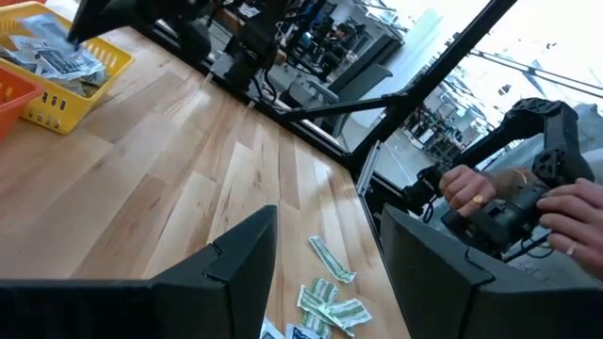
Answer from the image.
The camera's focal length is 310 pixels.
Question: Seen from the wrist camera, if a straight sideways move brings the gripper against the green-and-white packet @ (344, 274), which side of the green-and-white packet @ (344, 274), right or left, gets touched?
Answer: left

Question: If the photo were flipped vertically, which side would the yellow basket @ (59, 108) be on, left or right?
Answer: left

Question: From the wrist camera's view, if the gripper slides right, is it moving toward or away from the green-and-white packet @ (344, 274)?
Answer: toward

